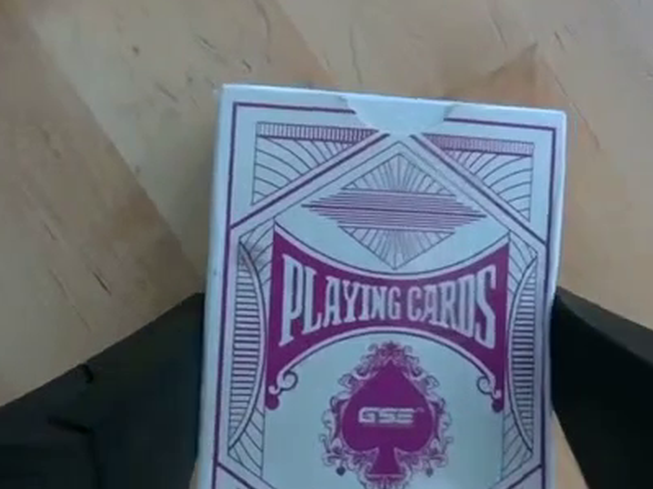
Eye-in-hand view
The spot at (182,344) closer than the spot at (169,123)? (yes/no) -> Yes
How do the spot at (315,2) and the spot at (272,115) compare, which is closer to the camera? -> The spot at (272,115) is nearer.
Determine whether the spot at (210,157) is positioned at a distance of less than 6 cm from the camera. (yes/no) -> No
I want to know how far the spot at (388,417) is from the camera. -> The spot at (388,417) sits about 8.6 cm away.
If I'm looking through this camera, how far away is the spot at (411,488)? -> Somewhere near 8.6 cm.
